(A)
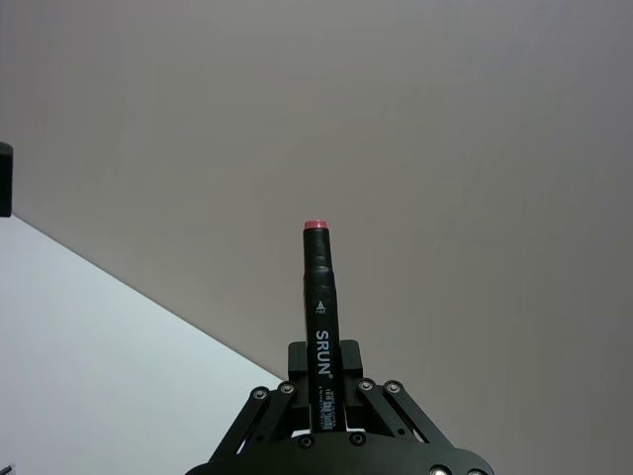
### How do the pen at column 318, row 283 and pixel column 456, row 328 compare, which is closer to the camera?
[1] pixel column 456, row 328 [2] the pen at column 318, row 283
2

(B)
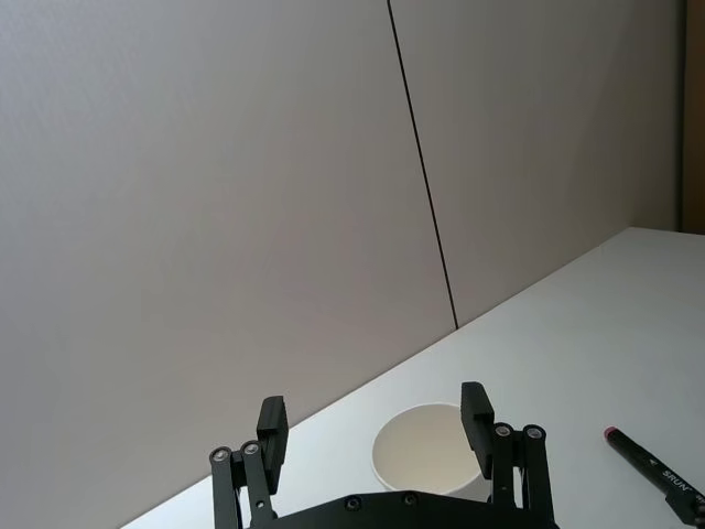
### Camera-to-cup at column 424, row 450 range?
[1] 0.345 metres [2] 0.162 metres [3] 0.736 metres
1

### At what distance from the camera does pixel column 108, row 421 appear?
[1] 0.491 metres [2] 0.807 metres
1

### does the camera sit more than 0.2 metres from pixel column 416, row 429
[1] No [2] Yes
2

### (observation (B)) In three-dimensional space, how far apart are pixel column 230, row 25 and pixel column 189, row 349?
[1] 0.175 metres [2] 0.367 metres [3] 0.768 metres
2

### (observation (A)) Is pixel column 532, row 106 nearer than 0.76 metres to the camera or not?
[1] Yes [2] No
1

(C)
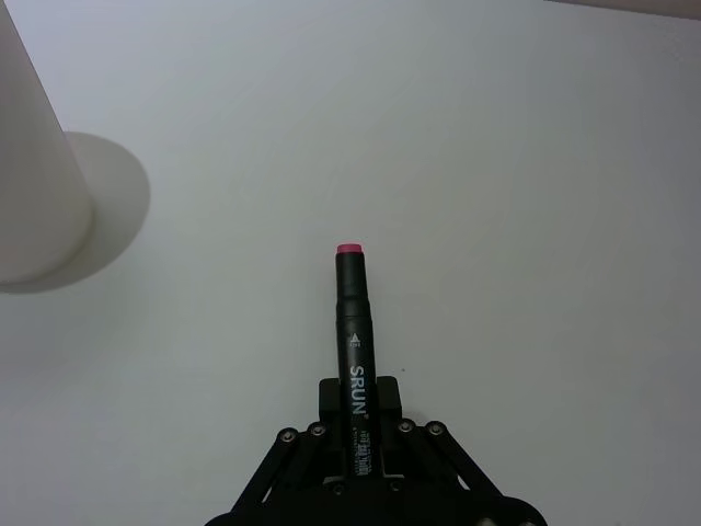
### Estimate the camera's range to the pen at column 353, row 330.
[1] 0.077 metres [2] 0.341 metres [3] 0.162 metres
3

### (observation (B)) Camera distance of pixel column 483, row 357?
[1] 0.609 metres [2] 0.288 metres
1

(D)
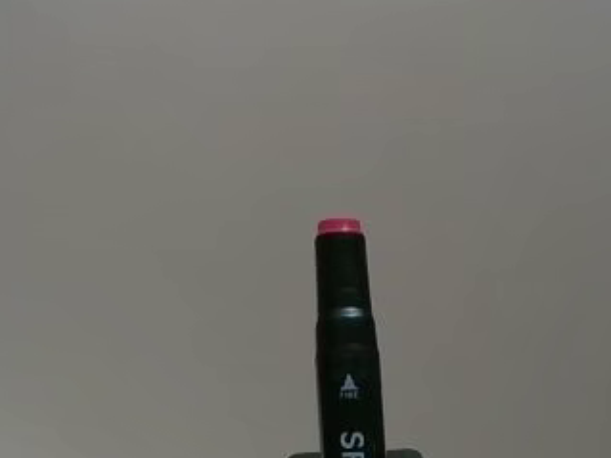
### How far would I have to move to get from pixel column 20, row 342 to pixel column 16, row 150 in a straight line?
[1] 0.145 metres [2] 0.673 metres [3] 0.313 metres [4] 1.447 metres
1

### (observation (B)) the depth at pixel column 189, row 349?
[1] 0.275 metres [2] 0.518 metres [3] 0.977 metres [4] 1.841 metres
2

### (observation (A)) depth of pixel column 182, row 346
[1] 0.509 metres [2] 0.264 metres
1

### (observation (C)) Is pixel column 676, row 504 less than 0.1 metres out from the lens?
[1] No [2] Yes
1

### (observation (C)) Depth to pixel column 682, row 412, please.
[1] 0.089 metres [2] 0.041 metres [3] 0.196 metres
3

